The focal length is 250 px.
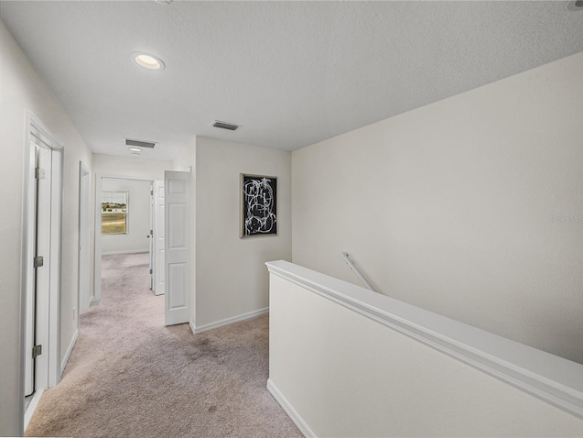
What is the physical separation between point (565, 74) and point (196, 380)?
3363mm

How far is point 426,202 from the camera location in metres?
2.18

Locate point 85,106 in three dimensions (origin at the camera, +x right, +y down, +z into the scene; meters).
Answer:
(-1.79, -0.97, 2.19)

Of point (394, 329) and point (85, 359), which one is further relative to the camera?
point (85, 359)

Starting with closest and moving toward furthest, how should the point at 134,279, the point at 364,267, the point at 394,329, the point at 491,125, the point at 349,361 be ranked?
the point at 394,329 → the point at 349,361 → the point at 491,125 → the point at 364,267 → the point at 134,279

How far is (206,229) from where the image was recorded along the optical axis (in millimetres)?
3112

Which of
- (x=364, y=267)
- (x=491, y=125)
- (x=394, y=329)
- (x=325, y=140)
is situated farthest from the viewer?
(x=325, y=140)

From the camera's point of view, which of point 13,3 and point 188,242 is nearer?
point 13,3

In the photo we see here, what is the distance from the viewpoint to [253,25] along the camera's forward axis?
1.24 metres

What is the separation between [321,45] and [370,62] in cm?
36

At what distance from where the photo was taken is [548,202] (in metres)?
1.54

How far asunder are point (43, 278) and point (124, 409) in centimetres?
121

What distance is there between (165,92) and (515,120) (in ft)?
8.14

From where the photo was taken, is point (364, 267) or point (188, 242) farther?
point (188, 242)

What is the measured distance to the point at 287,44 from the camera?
1.38 meters

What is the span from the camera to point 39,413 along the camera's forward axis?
70.0 inches

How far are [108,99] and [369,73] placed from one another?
6.68ft

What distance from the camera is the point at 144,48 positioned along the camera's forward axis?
1.40m

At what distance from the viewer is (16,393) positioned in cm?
134

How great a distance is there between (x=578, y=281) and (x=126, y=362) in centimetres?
352

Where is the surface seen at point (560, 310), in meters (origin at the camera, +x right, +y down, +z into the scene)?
(1.61, 0.55, 1.50)

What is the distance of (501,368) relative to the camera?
74 centimetres

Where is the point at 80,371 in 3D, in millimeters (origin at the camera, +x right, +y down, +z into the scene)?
(-1881, 1362, 2252)
